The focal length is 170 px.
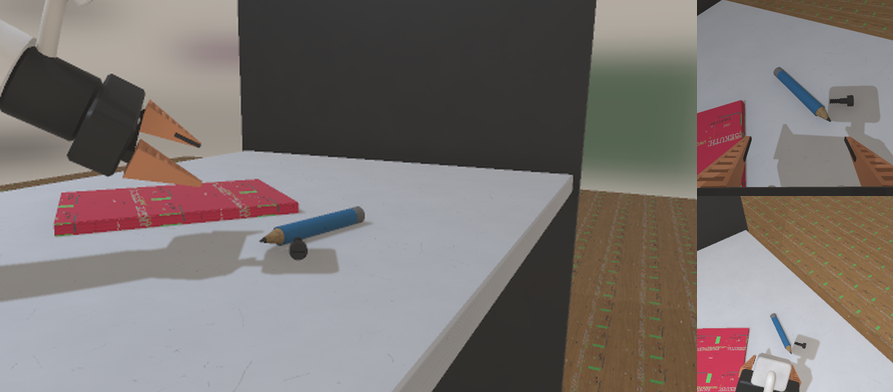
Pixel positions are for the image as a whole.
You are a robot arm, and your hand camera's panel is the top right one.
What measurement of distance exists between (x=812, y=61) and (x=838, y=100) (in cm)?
10.3

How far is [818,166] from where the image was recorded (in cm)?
20.1

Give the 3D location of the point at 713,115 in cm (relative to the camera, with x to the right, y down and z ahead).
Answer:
(-12.9, 2.7, 26.7)

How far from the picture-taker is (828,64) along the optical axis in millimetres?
294

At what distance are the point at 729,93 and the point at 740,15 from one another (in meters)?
0.29

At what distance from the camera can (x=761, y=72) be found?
32.0 cm

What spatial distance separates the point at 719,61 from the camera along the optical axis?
1.226 feet

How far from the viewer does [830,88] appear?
0.26 meters

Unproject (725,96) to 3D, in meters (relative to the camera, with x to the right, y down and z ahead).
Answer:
(-0.125, -0.002, 0.303)

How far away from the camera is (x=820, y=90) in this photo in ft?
0.87

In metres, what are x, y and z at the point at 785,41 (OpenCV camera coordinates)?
(-0.021, -0.120, 0.362)

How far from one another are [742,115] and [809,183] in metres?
0.14

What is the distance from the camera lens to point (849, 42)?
31.5cm

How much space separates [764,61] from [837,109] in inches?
6.97

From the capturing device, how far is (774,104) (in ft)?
0.88

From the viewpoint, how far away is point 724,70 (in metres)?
0.35
